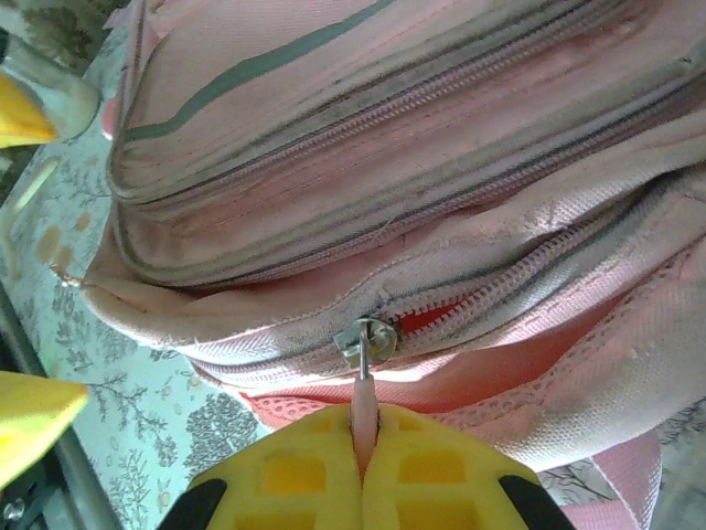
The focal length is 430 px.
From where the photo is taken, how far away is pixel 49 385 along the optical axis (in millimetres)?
114

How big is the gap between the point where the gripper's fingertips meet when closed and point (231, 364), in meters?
0.049

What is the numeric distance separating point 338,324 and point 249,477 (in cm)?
4.9

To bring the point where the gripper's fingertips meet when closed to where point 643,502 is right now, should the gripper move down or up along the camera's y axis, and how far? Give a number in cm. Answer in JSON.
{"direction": "down", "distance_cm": 4.5}

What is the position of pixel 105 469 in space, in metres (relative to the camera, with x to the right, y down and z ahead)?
(-0.171, 0.139, 0.289)

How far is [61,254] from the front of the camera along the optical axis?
0.399 meters

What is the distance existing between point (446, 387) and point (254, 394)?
0.187 ft

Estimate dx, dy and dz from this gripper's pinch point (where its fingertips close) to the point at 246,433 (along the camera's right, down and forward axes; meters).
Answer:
(-0.064, 0.060, 0.150)

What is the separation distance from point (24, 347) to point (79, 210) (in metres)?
0.134

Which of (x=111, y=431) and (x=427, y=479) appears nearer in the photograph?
(x=427, y=479)

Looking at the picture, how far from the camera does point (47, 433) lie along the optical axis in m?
0.104

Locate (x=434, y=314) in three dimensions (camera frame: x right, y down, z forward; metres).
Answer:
(0.020, 0.013, 0.110)

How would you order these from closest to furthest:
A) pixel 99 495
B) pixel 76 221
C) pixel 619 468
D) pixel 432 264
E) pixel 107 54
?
pixel 432 264 < pixel 619 468 < pixel 99 495 < pixel 76 221 < pixel 107 54

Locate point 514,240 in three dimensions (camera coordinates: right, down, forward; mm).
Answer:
(38, -6, 104)

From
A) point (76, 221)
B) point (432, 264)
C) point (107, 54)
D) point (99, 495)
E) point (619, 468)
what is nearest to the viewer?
point (432, 264)

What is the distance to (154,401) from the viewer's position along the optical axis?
0.937 ft

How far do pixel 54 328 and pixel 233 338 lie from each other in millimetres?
342

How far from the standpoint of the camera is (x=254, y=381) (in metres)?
0.124

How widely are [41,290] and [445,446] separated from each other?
45.1 centimetres

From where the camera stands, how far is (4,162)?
0.537 meters

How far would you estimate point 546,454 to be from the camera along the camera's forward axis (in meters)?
0.110

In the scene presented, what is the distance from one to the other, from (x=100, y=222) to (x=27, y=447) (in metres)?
0.328

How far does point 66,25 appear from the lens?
1.696 feet

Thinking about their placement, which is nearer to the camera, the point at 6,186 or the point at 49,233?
the point at 49,233

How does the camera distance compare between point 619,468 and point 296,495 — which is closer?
point 296,495

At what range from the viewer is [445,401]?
0.124 meters

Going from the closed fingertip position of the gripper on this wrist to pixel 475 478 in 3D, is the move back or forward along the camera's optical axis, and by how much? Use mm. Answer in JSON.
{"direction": "back", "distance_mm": 31}
